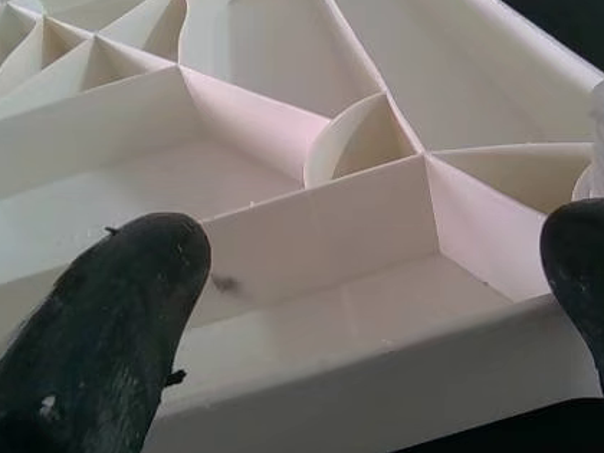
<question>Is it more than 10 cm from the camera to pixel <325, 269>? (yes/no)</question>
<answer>yes</answer>
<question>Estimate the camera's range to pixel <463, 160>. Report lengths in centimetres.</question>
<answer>13.1 cm</answer>
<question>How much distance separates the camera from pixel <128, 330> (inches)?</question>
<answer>2.9 in</answer>
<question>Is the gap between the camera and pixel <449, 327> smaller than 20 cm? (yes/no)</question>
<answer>yes</answer>
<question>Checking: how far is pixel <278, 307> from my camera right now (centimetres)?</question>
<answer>15.3 cm</answer>
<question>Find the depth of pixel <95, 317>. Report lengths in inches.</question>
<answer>2.7 in</answer>
